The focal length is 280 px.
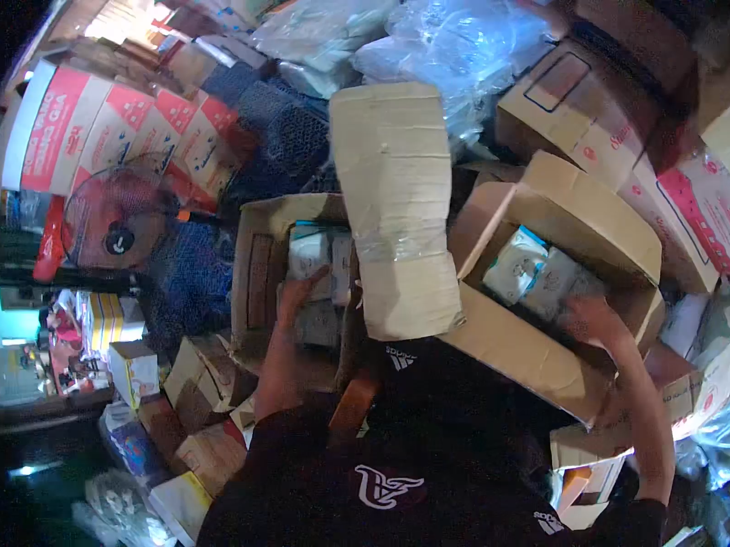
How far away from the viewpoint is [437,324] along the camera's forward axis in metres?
0.383

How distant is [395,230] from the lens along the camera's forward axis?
1.187 feet

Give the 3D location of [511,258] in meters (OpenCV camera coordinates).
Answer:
(0.316, -0.034, 0.550)

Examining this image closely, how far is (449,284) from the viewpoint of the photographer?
0.391 meters

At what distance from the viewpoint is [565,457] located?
0.940ft

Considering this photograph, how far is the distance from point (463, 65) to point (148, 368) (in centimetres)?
152.4

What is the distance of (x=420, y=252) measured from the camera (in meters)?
0.369

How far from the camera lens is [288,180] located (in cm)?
129.7

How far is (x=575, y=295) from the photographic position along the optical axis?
0.488 m

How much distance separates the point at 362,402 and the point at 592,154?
2.339ft

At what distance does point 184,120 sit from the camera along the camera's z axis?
0.869m

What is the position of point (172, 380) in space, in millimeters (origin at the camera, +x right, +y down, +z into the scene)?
(-820, 437, 910)

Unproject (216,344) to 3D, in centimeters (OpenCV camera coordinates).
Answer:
(-58.4, 27.0, 96.1)

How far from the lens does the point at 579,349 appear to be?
0.337 metres
